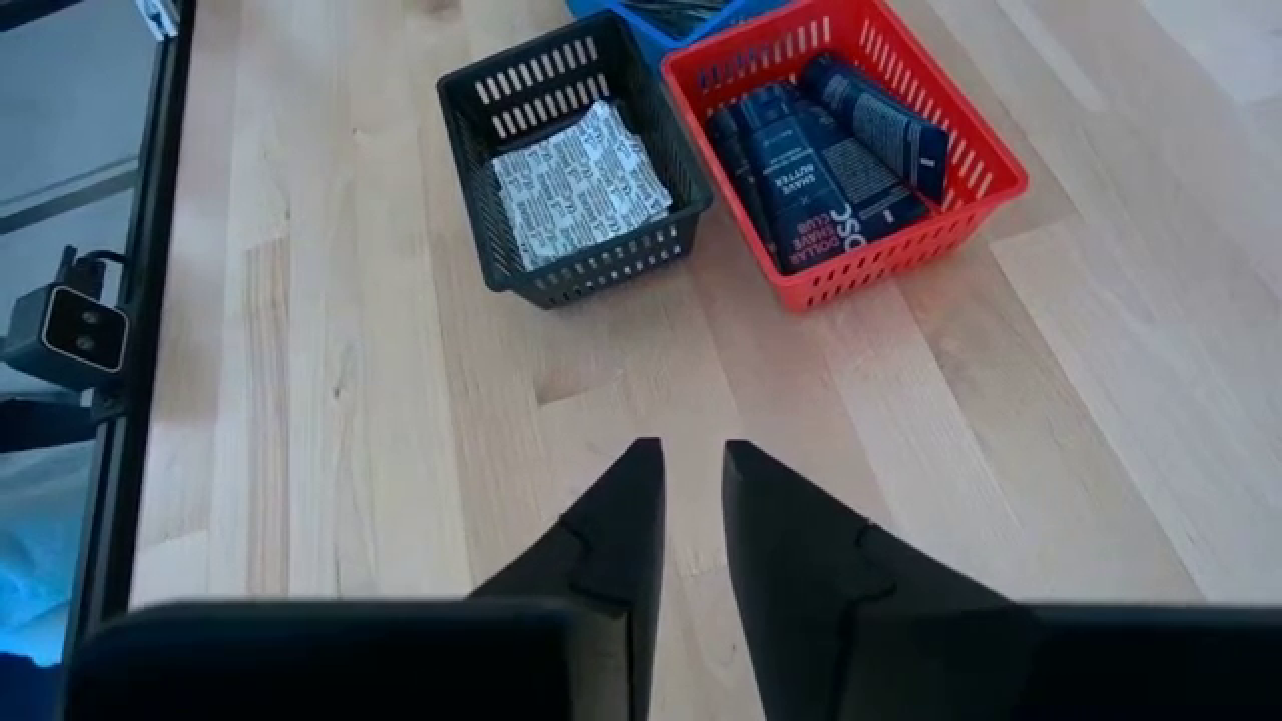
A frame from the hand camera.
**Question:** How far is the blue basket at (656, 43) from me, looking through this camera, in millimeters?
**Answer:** 345 mm

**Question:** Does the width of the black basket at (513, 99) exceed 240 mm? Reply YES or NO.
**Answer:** NO

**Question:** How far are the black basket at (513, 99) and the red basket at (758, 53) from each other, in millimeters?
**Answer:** 143 mm

